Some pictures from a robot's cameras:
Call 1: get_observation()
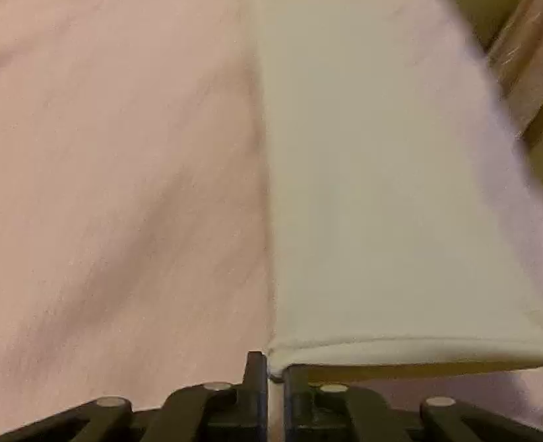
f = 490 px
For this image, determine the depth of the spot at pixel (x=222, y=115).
29.8 cm
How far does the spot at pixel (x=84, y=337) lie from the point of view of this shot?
18.3 cm
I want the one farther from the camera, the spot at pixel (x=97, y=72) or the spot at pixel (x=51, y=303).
the spot at pixel (x=97, y=72)
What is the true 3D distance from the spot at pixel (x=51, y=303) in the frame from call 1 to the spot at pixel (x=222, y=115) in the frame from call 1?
16.0 cm
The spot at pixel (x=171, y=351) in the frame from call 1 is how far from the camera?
19.3 cm
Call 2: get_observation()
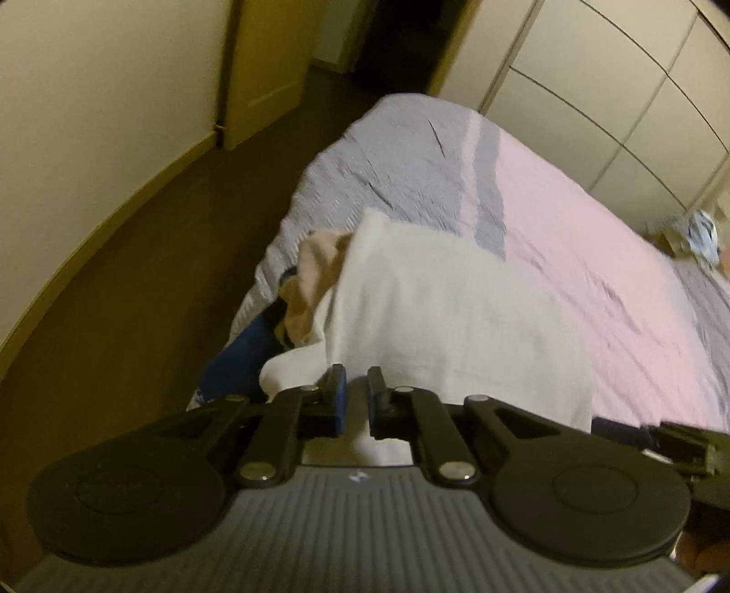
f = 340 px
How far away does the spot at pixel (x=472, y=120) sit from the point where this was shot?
83.7 cm
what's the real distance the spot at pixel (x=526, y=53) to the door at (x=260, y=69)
139.8 cm
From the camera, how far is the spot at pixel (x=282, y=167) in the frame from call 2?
164.6 cm
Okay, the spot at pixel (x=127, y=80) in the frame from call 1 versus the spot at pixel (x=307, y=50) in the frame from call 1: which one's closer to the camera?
the spot at pixel (x=127, y=80) in the frame from call 1
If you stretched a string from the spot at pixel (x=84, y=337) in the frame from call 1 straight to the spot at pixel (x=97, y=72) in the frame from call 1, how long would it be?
18.5 cm
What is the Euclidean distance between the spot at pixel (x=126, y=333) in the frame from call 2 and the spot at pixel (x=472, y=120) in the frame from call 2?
131.5 cm
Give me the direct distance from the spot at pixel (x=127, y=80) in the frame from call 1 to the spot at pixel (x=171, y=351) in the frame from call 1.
18.3 cm
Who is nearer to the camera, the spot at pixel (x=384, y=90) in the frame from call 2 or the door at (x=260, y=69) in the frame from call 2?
the door at (x=260, y=69) in the frame from call 2
